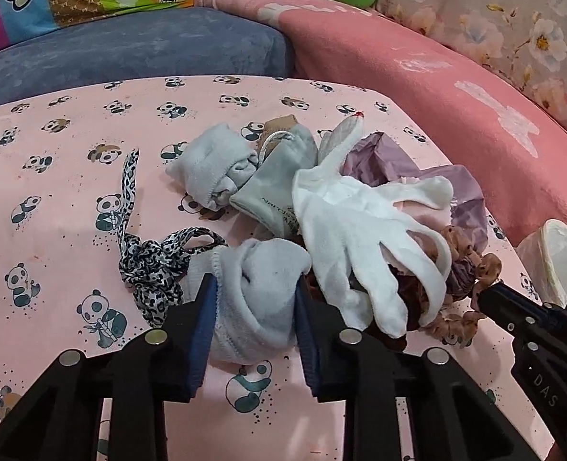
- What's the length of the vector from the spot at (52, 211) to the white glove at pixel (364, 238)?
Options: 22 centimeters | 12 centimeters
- 22 centimeters
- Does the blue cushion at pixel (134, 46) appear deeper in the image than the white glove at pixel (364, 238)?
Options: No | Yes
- Yes
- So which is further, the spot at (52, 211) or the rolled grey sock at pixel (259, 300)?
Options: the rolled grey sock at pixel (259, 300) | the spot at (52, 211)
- the spot at (52, 211)
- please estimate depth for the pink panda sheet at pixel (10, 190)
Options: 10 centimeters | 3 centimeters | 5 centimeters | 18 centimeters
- 18 centimeters
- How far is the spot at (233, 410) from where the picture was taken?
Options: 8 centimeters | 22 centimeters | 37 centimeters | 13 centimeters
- 13 centimeters
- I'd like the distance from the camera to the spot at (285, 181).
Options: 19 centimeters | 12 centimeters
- 19 centimeters
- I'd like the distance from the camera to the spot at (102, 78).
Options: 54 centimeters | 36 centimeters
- 36 centimeters
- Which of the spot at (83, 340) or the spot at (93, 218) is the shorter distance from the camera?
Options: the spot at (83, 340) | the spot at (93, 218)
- the spot at (83, 340)
